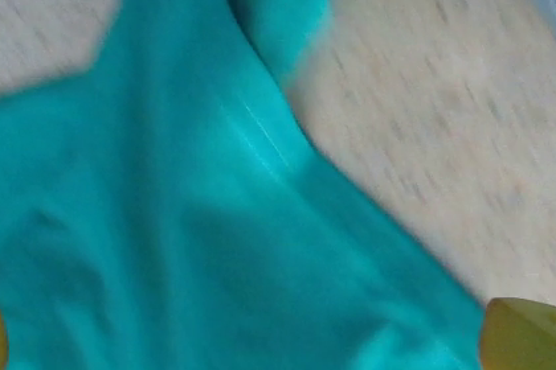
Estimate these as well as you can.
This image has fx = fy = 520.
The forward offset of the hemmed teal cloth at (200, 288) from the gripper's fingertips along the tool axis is 8 centimeters.
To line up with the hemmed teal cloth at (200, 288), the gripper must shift left.
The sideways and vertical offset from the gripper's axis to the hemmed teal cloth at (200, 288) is 1 centimeter to the left and 7 centimeters down.
